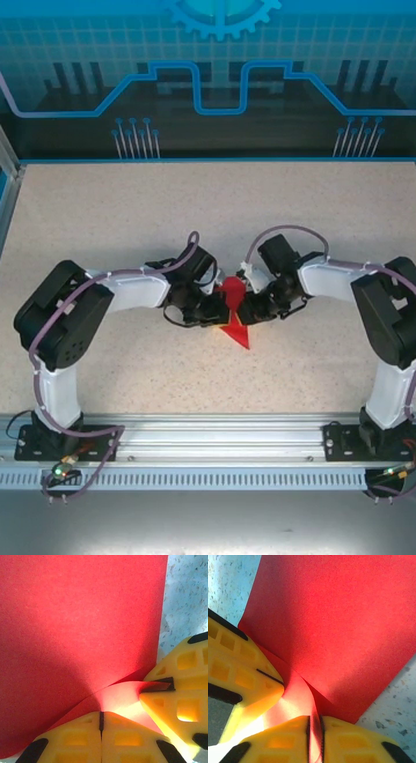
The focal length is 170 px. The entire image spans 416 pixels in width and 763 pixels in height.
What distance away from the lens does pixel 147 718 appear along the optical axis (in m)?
0.121

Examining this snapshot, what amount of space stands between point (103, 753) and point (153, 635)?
0.069 m

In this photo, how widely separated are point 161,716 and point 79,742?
1.56 inches

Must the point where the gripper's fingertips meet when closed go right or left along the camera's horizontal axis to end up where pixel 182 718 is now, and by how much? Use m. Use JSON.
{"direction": "right", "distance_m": 0.037}

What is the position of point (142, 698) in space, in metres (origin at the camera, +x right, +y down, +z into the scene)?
(0.021, 0.022, 0.096)

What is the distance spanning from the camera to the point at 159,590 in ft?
0.290

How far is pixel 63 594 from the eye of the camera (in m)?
0.060

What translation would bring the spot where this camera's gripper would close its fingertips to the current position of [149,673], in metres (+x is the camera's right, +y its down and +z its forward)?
(0.029, -0.026, 0.010)

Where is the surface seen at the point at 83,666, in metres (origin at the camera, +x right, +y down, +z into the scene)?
(-0.009, 0.003, 0.075)

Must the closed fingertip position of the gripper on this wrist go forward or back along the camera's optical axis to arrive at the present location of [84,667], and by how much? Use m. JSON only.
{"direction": "back", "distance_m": 0.017}

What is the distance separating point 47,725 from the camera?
0.243ft

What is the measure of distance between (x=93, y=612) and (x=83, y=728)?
0.048 meters

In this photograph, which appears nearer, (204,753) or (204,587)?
(204,753)

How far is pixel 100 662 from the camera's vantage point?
8.1 centimetres

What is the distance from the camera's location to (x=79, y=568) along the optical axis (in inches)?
2.37

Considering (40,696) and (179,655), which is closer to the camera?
(40,696)

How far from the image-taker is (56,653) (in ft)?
0.215

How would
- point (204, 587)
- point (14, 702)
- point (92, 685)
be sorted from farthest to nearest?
point (204, 587), point (92, 685), point (14, 702)

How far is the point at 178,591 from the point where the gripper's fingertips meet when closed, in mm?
87

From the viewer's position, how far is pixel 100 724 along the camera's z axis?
0.073 m

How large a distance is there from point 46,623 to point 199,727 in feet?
0.231

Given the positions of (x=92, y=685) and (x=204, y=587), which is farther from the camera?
(x=204, y=587)

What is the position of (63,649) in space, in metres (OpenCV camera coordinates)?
(-0.016, -0.004, 0.067)

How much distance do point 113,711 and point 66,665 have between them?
44mm

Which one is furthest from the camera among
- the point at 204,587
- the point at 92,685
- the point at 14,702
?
the point at 204,587

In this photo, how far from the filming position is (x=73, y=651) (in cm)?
7.0
